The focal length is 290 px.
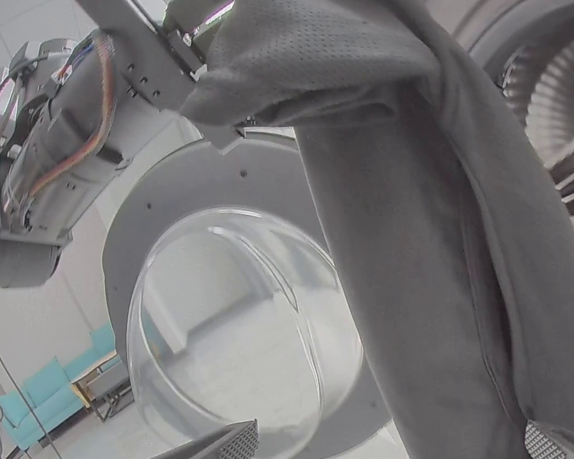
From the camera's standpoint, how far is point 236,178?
1.060 ft

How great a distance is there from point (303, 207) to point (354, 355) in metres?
0.175

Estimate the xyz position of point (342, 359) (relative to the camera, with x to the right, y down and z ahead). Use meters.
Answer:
(0.058, 0.149, 0.307)

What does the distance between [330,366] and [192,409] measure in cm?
21.7

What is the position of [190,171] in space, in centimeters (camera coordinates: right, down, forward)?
(-11.0, -6.5, 33.8)

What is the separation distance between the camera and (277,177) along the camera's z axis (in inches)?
12.26

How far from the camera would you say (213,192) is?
1.086 feet

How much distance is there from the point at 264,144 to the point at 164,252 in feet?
0.562

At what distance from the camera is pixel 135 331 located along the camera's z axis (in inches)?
13.94

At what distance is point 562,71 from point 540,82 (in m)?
0.042

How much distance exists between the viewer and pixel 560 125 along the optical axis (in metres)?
0.304

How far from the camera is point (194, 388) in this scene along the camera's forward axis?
1.228 ft

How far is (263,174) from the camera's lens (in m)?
0.315

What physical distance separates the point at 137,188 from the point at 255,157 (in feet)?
0.504

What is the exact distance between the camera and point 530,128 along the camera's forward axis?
1.175 ft

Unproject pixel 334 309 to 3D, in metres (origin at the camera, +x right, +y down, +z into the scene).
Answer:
(0.049, 0.087, 0.306)

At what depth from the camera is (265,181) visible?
31.5 cm

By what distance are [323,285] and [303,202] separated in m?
0.091
